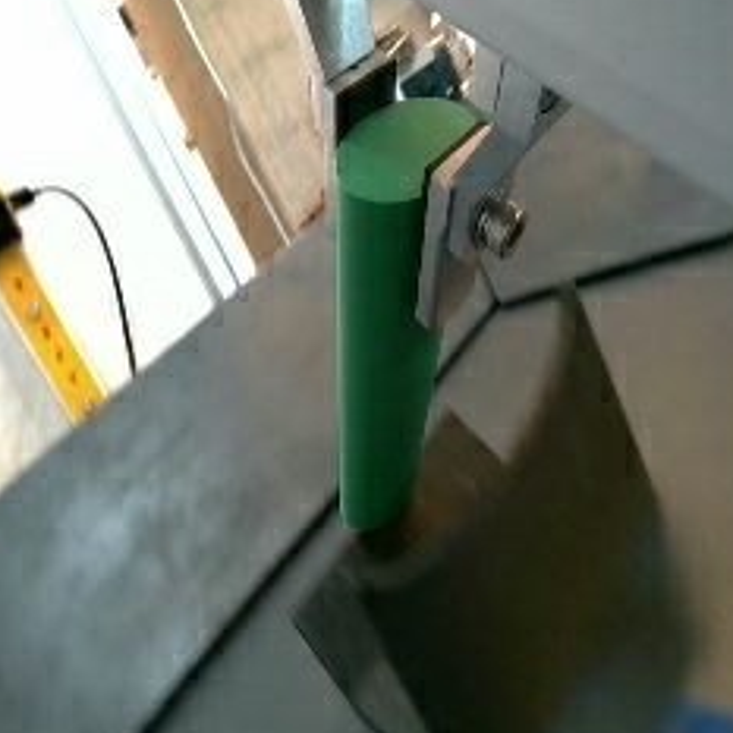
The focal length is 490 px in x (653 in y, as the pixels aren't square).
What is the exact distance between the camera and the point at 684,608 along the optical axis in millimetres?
159

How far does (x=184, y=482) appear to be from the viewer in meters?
0.382

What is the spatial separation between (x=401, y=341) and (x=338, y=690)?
15.1 centimetres

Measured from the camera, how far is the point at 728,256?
291 millimetres

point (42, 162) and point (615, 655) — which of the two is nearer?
point (615, 655)

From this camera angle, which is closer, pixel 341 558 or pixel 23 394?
pixel 341 558

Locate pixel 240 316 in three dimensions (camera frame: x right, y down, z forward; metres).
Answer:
(-0.121, -0.036, 0.474)

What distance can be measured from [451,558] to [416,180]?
0.267 feet

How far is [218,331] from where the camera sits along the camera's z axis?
1.521 ft

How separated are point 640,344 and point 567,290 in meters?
0.124

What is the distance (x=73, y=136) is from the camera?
509 millimetres

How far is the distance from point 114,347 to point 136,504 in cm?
20.2

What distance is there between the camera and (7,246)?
17.25 inches

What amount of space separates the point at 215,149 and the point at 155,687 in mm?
3065

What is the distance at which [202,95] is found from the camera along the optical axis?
3.006 metres

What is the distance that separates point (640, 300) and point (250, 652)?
299 mm

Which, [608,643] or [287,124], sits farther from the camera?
[287,124]

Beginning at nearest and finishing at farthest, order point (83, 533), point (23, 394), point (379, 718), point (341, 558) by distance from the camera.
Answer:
point (379, 718) < point (341, 558) < point (83, 533) < point (23, 394)

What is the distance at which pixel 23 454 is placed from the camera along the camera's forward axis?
18.80 inches

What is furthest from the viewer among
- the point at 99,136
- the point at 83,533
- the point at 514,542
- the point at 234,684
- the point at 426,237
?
the point at 99,136

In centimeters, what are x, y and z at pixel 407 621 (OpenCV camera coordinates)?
(1.1, 5.2, 13.6)

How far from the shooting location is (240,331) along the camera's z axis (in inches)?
18.24

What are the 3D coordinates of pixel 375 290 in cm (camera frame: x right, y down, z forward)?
(0.3, -1.5, 13.1)
